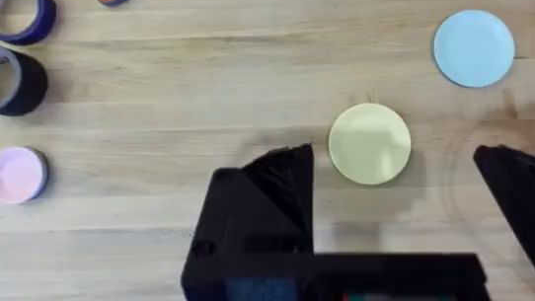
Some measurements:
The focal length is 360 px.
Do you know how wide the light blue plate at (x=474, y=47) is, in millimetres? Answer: 117 mm
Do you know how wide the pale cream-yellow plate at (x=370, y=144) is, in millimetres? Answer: 118 mm
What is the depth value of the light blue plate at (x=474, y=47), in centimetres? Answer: 52.1 cm
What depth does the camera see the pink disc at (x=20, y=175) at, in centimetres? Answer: 50.6 cm
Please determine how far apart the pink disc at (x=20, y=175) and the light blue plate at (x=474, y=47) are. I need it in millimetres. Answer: 672 mm
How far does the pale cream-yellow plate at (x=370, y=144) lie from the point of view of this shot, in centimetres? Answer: 51.4 cm
